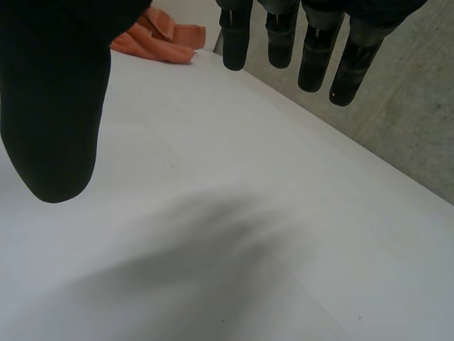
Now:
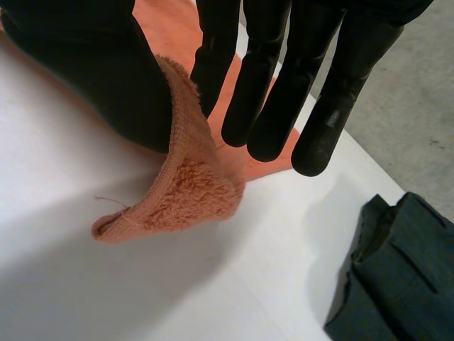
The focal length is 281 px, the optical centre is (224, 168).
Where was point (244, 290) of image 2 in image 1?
out of view
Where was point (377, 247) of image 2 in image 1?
out of view
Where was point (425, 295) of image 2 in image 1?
out of view
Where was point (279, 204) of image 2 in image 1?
out of view
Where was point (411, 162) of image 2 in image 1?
out of view
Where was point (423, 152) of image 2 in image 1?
out of view
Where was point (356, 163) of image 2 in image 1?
out of view
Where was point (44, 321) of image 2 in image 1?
out of view
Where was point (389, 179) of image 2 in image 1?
out of view
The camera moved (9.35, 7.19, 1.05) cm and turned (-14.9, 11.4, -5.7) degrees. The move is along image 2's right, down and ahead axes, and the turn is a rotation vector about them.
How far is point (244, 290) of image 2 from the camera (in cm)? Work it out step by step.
Match in image 1: out of view, so can't triangulate
Depth by eye: about 19.8 cm
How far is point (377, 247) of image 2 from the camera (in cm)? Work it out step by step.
Match in image 1: out of view, so can't triangulate
Depth by eye: about 24.8 cm
